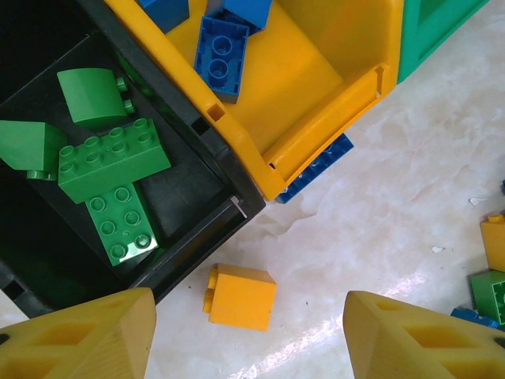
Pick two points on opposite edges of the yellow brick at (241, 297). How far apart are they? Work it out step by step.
Physical span: about 4.4 cm
Opposite edges: (207, 291), (272, 303)
Span in the image = sqrt((272 - 207)^2 + (303 - 291)^2) = 66 px
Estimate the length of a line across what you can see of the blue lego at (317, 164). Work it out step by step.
Physical span: about 6.6 cm
Opposite edges: (277, 199), (348, 140)
Span in the image = sqrt((348 - 277)^2 + (199 - 140)^2) = 92 px
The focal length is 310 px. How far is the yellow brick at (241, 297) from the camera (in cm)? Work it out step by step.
Distance = focal length * physical span / span in the image = 310 * 4.4 / 66 = 20.7 cm
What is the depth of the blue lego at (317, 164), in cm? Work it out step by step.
Distance = focal length * physical span / span in the image = 310 * 6.6 / 92 = 22.2 cm
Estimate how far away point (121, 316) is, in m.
0.073
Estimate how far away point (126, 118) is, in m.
0.207
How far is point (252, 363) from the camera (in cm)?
22.8
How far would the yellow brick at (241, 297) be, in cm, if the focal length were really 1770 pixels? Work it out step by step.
Distance = focal length * physical span / span in the image = 1770 * 4.4 / 66 = 118.0 cm
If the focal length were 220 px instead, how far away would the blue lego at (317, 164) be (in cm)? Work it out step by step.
Distance = focal length * physical span / span in the image = 220 * 6.6 / 92 = 15.8 cm
